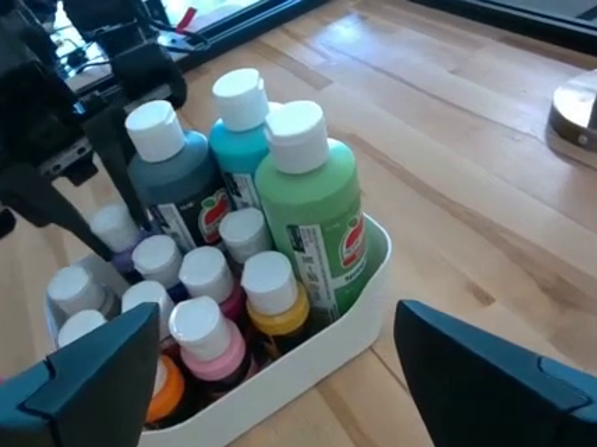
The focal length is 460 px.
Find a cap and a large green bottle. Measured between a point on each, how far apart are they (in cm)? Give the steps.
Cap: at (296, 132), depth ≈ 19.4 cm
Large green bottle: at (306, 178), depth ≈ 20.9 cm
Difference in the image plane ≈ 1.8 cm
Depth difference = 20.9 − 19.4 = 1.5 cm
Total distance = √(difference in the image plane² + depth difference²) = √(1.8² + 1.5²) = 2.3 cm
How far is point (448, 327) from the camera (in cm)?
8.9
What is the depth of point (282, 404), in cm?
28.4
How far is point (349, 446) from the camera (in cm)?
26.3
